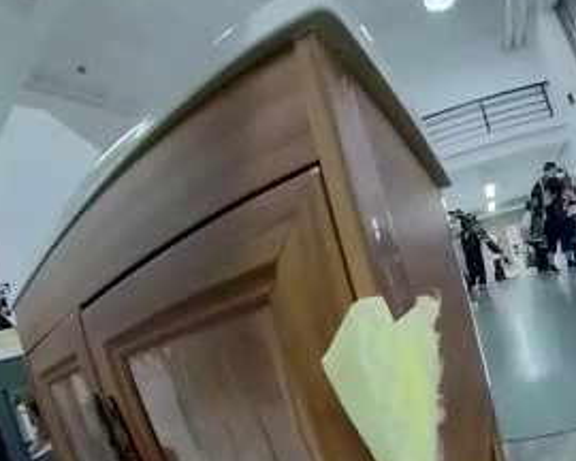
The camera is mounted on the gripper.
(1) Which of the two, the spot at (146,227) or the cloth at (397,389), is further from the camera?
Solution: the spot at (146,227)
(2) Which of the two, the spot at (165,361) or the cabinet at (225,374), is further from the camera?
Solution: the spot at (165,361)
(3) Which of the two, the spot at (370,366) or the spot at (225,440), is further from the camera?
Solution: the spot at (225,440)
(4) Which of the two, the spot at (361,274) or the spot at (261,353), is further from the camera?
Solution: the spot at (261,353)
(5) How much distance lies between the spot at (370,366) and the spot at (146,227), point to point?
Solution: 19.3 cm
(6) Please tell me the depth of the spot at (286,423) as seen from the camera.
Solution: 16.7 cm
